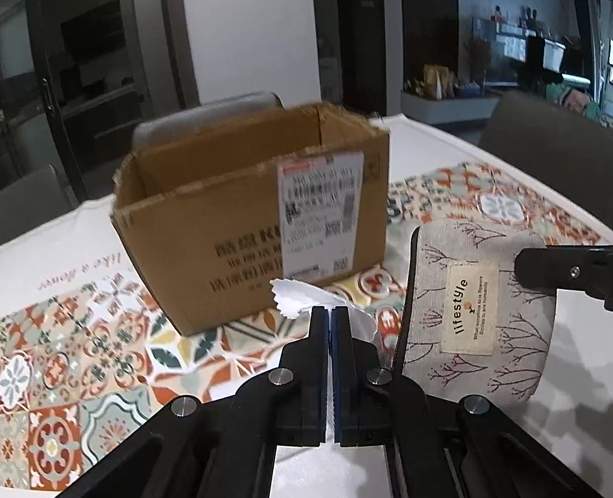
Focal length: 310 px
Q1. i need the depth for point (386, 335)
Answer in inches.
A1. 10.6

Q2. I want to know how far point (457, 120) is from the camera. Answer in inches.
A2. 88.1

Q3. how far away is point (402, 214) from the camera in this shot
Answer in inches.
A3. 16.1

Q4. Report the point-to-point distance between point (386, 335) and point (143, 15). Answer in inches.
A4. 64.4

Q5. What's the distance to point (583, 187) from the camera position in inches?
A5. 15.3

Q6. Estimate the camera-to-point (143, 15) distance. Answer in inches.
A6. 40.2

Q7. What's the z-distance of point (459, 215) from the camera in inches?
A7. 15.5

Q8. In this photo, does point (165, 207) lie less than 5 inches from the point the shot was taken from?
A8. No

